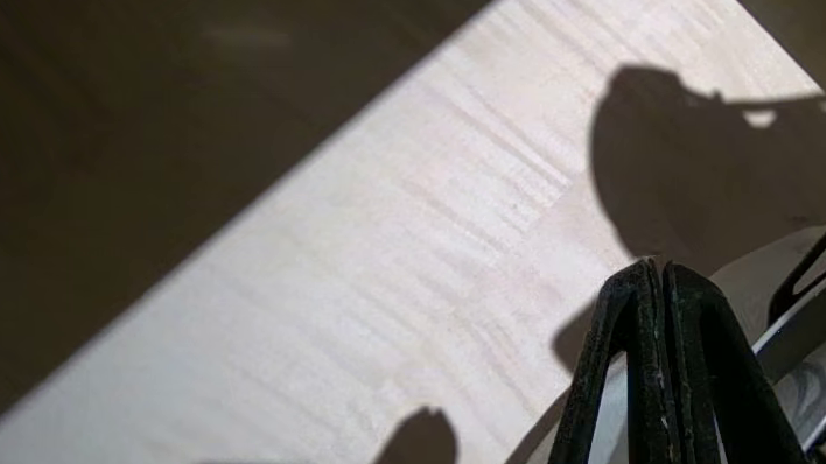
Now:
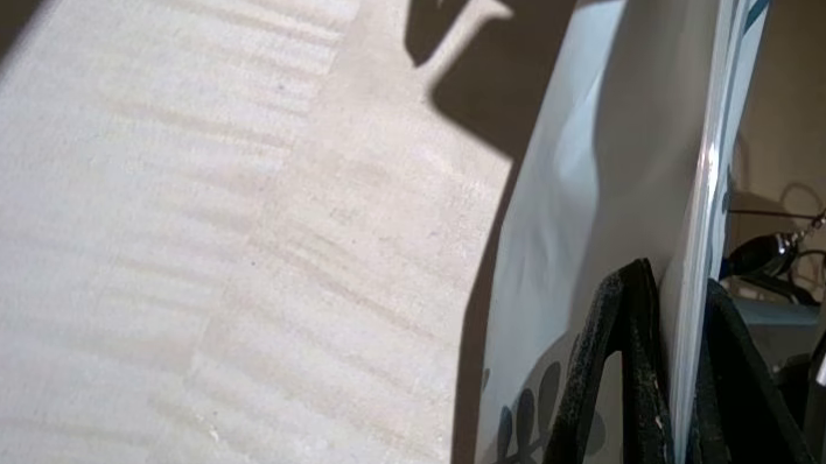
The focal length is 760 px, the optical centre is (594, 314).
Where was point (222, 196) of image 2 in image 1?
[447, 272]
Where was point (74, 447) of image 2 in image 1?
[288, 414]
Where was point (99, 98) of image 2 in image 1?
[394, 172]
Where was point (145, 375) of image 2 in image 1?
[351, 382]
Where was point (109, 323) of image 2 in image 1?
[342, 335]
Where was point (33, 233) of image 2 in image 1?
[318, 253]
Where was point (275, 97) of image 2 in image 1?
[509, 212]
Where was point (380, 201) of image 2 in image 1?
[551, 315]
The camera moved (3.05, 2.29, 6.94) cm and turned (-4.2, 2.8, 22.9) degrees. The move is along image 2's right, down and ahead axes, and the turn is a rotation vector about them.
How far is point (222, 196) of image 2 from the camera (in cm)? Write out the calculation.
In image 1: (447, 272)
Lens distortion: small
Corrected for the turn = (447, 272) rotated by (4.2, -2.8, -22.9) degrees = (392, 286)
Shift in x = 392 - 222 = 170 px
Pixels from centre = 392 - 594 = -202 px
Depth = (focal length · move right - pixels from centre · move ahead) / shift = (760 · 3.05 - (-202) · 6.94) / 170 = (2318 - (-1401.88)) / 170 = 3719.88 / 170 = 21.9 cm
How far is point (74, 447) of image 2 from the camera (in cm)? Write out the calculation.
In image 1: (288, 414)
Lens distortion: small
Corrected for the turn = (288, 414) rotated by (4.2, -2.8, -22.9) degrees = (302, 480)
Shift in x = 302 - 74 = 228 px
Pixels from centre = 302 - 594 = -292 px
Depth = (focal length · move right - pixels from centre · move ahead) / shift = (760 · 3.05 - (-292) · 6.94) / 228 = (2318 - (-2026.48)) / 228 = 4344.48 / 228 = 19.1 cm
